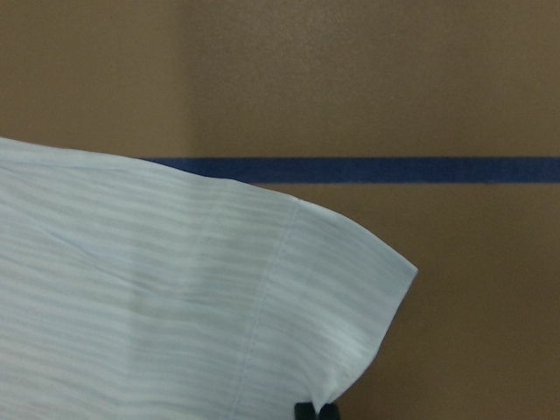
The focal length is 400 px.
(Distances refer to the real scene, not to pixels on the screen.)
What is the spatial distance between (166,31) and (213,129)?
4.3 cm

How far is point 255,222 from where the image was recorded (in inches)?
6.08

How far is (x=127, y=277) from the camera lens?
15.5 cm

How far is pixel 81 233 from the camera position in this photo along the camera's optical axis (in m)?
0.16

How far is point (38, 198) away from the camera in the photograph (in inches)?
6.15

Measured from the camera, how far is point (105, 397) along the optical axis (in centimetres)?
15.3

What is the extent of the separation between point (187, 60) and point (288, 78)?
1.58 inches

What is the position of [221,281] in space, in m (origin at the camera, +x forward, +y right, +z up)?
(0.153, -0.022, -0.028)

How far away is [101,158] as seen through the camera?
0.16 meters

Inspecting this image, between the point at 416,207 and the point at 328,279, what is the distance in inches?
1.71

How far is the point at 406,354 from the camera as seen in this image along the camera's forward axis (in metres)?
0.15

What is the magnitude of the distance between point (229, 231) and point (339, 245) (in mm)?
42

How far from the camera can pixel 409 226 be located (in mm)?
154

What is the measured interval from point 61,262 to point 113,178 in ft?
0.12

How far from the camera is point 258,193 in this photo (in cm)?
15.5

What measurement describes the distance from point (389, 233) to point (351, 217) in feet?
0.05

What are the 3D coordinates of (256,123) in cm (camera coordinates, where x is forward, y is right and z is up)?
(15.7, -0.9, 3.3)

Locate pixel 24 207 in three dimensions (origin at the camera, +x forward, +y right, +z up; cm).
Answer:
(15.6, -9.9, 0.0)
